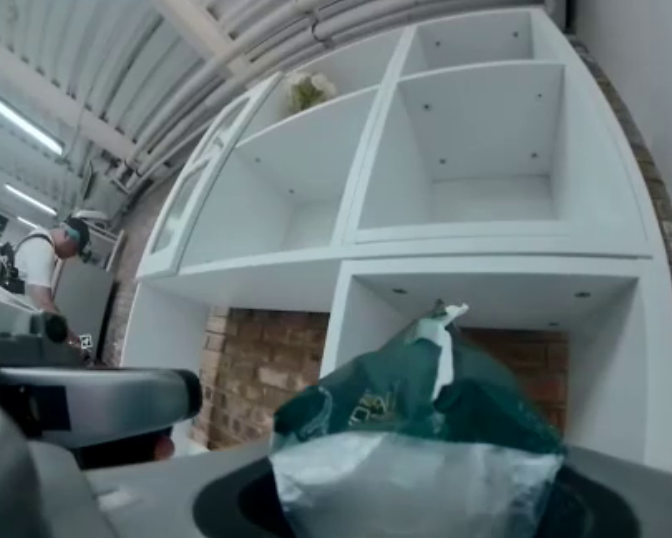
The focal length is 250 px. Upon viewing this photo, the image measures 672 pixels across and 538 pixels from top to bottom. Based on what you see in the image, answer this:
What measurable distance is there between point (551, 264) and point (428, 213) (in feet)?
1.279

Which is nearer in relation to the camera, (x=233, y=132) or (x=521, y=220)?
(x=521, y=220)

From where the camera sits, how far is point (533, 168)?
0.410 meters

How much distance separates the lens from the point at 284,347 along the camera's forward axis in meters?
0.715

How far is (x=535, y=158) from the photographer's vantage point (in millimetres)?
389

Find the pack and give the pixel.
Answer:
(417, 445)

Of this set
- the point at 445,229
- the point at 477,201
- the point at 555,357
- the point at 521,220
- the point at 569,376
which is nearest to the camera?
the point at 445,229

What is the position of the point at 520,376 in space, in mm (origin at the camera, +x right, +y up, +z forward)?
(337, -200, 355)

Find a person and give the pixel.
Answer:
[40, 264]

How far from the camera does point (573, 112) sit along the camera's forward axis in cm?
23.0

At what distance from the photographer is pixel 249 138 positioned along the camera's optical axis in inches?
23.71

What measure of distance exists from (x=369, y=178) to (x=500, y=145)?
0.325 m

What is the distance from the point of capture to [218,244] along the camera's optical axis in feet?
1.980

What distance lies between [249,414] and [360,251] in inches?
27.56

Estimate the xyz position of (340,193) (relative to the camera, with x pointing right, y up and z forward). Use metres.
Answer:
(0.009, 0.211, 0.711)

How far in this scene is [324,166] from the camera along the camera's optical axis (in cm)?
62.9

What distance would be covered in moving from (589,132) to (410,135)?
0.979 ft

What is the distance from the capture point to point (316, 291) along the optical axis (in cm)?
43.1

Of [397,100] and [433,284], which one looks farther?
[397,100]
